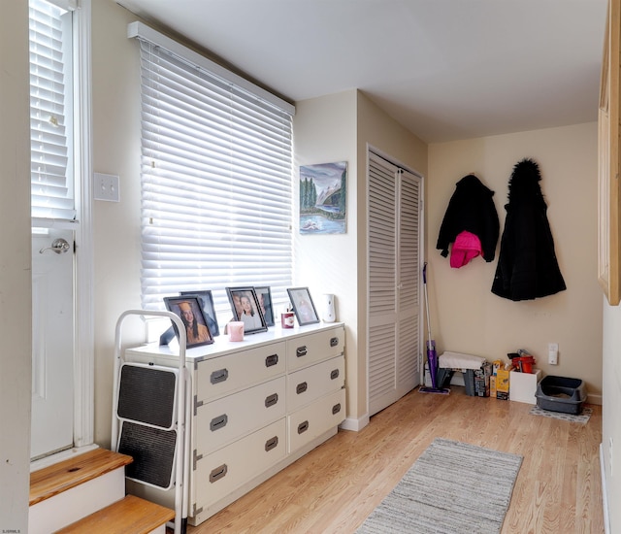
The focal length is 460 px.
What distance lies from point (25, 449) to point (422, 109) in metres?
3.66

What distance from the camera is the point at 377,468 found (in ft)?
8.81

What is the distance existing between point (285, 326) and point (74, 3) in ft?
6.67

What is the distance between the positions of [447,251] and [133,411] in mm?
3392

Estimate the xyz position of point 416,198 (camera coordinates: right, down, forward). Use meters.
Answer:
(1.04, -0.67, 4.50)

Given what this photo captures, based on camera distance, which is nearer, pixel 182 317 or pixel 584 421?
pixel 182 317

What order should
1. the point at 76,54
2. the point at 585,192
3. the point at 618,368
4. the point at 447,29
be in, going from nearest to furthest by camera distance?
the point at 618,368 < the point at 76,54 < the point at 447,29 < the point at 585,192

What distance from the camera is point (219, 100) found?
9.30ft

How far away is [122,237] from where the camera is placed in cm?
226

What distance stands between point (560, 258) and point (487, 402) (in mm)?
1468

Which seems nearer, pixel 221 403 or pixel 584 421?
pixel 221 403

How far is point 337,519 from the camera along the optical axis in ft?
7.04

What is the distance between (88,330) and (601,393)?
13.3ft

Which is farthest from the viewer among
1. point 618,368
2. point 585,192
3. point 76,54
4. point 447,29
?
point 585,192

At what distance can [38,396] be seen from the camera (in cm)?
194

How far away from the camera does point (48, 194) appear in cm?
197

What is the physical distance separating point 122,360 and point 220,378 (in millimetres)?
486

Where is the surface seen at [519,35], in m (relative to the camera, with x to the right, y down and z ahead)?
(1.14, -1.26, 2.49)

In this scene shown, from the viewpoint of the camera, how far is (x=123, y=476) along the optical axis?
205 centimetres

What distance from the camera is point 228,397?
225 centimetres

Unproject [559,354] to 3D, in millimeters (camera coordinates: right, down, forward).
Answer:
(2268, 800, 4180)

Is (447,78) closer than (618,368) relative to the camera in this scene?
No

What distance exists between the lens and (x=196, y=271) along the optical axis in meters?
2.67
